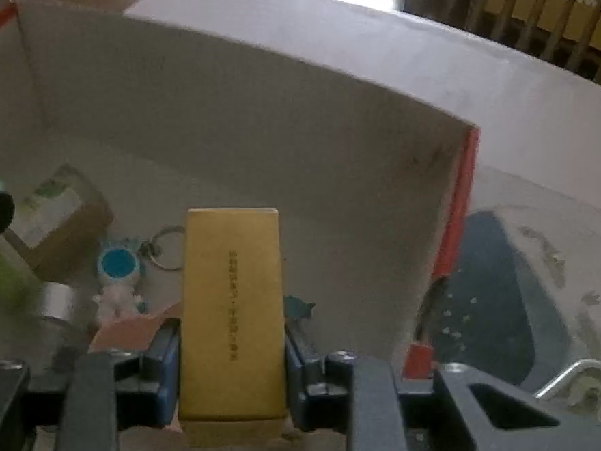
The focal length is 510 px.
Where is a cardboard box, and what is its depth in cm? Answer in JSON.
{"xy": [246, 89], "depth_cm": 26.3}
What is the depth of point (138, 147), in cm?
33.6
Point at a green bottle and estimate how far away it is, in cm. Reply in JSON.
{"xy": [0, 270], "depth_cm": 24.4}
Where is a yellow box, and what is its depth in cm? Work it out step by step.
Pixel: (233, 308)
Edges: (180, 327), (284, 325)
Size in pixels = sqrt((284 - 180)^2 + (327 - 325)^2) = 104 px
Actual size ≈ 2.7 cm
Distance = focal length * actual size / size in pixels = 510 * 2.7 / 104 = 13.2 cm
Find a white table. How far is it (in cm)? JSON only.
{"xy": [587, 130], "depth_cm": 37.9}
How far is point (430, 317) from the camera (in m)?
0.17
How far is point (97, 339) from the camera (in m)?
0.24
